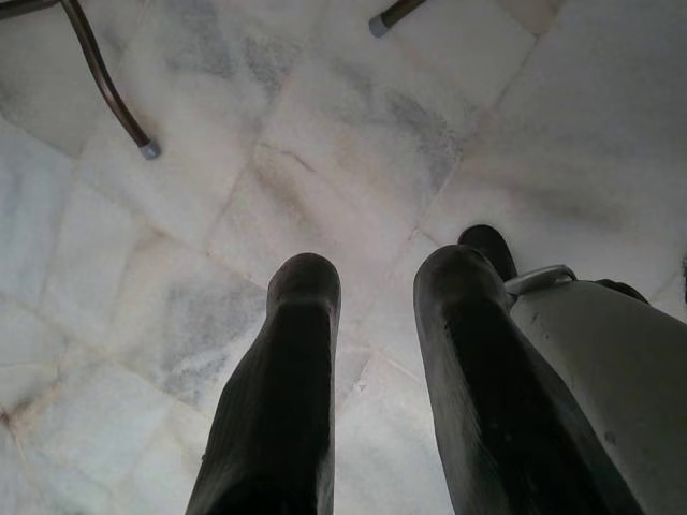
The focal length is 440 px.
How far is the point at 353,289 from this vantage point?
62.6cm

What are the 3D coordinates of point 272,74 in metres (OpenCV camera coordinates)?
(-0.107, -0.254, 0.616)

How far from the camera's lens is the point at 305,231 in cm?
63.0

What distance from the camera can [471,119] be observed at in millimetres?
574

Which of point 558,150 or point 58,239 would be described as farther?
point 58,239

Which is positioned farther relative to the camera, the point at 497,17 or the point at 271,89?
the point at 271,89

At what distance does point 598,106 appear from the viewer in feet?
1.790

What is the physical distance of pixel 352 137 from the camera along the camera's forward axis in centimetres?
60.4

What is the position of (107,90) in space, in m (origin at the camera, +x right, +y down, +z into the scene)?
(-0.320, -0.219, 0.581)

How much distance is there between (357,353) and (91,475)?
0.535 meters

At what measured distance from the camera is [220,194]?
0.648 metres

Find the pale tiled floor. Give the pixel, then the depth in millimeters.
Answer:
(322,161), 615 millimeters

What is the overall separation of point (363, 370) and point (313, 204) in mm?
250

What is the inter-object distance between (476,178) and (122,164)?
52.8 cm

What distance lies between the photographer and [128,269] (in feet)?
2.279

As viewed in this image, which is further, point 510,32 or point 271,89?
point 271,89

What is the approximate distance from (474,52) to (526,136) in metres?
0.128

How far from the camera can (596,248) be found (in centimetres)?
56.4
